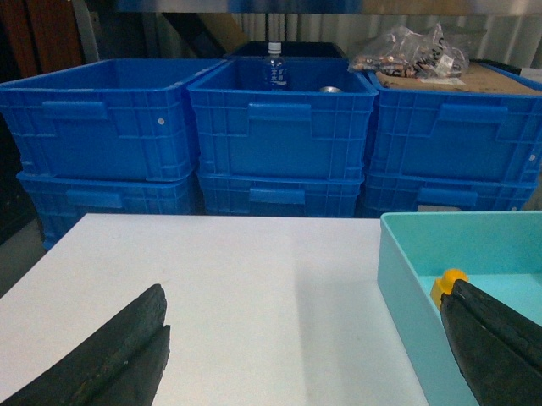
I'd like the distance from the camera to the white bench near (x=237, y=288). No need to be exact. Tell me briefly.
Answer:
Depth: 461 mm.
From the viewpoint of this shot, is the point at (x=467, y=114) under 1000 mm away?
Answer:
yes
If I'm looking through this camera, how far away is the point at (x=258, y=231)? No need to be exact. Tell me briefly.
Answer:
Close to 577 mm.
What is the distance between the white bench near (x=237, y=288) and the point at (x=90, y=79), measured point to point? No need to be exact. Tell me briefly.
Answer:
It comes to 639 mm.
